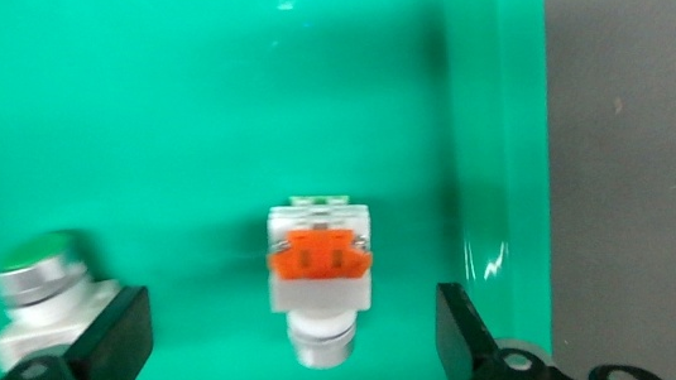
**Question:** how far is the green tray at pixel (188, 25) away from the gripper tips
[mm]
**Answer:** 110

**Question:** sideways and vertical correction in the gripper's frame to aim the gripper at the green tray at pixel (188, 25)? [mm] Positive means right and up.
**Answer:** (-40, 100)

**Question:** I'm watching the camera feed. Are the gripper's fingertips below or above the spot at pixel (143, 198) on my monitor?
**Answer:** below

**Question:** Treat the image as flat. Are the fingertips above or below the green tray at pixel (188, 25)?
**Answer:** below

